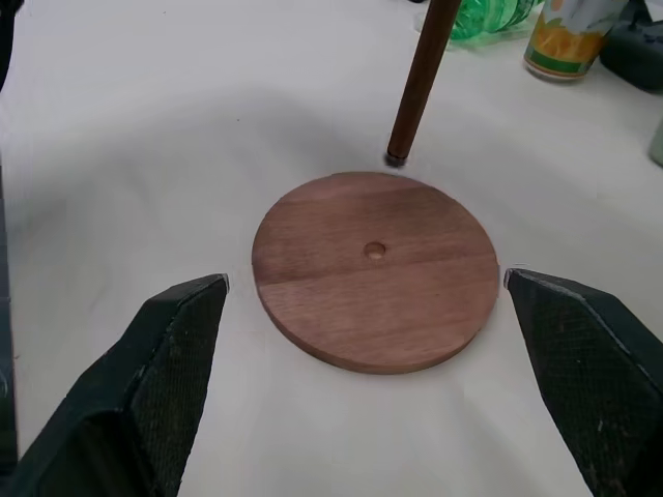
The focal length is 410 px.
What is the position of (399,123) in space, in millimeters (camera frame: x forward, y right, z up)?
(289, 51, 88)

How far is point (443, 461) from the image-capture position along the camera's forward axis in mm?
176

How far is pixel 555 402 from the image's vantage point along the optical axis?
80 millimetres

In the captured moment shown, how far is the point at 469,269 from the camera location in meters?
0.23

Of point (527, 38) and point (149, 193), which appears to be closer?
point (149, 193)

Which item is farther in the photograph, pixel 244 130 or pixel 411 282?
pixel 244 130

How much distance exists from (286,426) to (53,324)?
133mm

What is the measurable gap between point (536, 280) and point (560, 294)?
10 mm

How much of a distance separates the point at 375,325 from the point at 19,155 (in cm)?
28.1

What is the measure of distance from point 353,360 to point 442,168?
0.574 feet

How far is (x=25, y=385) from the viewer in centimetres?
19.1

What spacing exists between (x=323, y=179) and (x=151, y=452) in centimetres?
23.0

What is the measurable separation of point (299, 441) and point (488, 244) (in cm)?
15.4

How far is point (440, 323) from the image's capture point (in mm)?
210

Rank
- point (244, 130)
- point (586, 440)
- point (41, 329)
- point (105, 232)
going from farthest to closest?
point (244, 130), point (105, 232), point (41, 329), point (586, 440)

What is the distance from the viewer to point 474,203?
28.2 cm

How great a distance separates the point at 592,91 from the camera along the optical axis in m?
0.40

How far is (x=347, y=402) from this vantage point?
19.1 cm

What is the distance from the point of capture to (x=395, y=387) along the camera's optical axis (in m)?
0.20

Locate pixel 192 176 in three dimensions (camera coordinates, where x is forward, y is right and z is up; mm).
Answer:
(287, -94, 50)

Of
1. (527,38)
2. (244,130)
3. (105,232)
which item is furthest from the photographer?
(527,38)

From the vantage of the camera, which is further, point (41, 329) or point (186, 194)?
point (186, 194)

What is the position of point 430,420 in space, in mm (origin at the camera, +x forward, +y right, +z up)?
(187, 47, -79)
